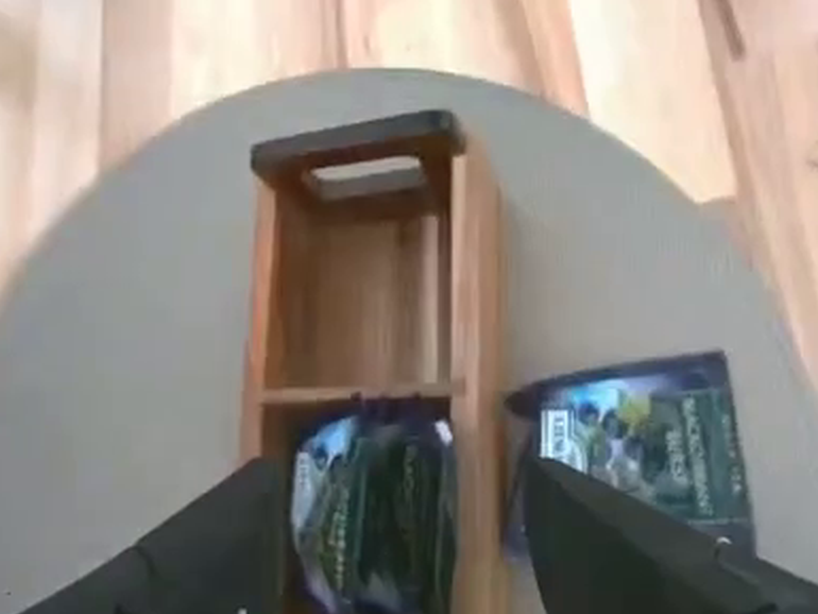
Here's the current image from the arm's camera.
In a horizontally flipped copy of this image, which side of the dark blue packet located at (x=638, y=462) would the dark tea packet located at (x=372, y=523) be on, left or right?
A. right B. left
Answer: A
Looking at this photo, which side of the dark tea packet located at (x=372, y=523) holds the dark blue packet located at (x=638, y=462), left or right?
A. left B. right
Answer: B
